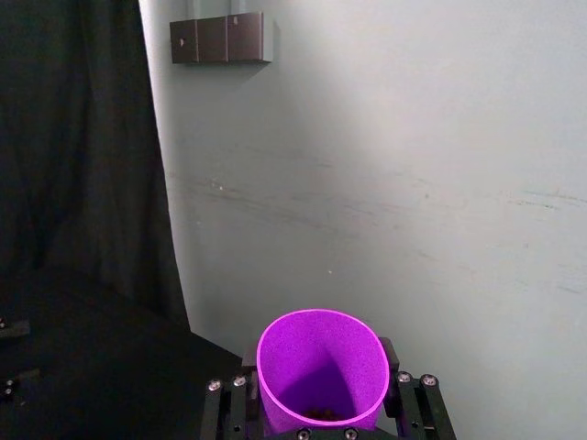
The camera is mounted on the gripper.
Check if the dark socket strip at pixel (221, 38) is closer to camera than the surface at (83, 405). no
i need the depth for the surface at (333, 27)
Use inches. ~26 in
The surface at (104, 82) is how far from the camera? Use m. ~0.83 m
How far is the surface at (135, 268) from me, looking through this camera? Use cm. ~97 cm
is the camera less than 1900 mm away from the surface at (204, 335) yes
